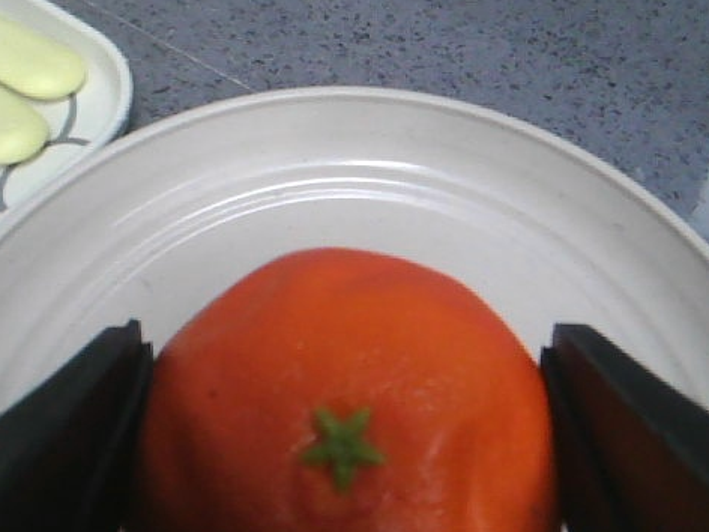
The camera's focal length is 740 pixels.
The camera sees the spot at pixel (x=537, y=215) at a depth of 20cm.
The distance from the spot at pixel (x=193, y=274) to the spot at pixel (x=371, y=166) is 5cm.
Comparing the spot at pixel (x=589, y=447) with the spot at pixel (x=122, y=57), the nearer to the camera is the spot at pixel (x=589, y=447).
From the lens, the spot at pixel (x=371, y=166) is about 19cm away.
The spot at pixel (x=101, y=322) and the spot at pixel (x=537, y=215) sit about 11cm from each other.
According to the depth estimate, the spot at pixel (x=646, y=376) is 10cm from the camera.
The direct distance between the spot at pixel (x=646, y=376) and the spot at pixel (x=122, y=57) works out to 17cm.
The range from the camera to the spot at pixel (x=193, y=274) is 18cm.
